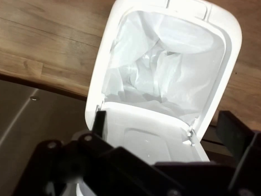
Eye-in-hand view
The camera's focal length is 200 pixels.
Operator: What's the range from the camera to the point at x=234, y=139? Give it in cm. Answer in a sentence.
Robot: The camera sees the point at x=234, y=139 at a depth of 13.7 cm.
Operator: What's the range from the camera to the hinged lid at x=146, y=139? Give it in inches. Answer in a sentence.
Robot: The hinged lid at x=146, y=139 has a depth from the camera of 19.0 in.
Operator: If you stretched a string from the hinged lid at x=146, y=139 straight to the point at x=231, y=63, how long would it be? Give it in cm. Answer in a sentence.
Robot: A straight line from the hinged lid at x=146, y=139 to the point at x=231, y=63 would be 26.6 cm long.
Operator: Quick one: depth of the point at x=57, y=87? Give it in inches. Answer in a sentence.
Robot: Along the camera's viewing axis, the point at x=57, y=87 is 42.1 in out.
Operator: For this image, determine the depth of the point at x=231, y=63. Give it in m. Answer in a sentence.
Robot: From where the picture was taken, the point at x=231, y=63 is about 0.480 m away.
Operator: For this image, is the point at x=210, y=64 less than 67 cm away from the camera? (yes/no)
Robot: yes
